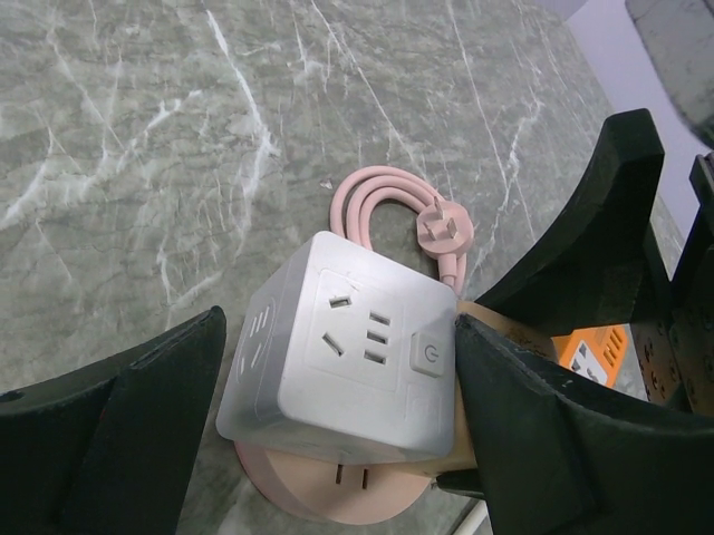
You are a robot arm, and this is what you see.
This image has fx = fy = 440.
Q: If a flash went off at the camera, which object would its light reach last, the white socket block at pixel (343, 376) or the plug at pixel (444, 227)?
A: The plug.
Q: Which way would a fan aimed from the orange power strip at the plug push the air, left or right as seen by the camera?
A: Left.
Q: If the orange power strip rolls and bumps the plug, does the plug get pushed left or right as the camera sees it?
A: Left.
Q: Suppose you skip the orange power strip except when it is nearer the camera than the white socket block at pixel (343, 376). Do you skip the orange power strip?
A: Yes.
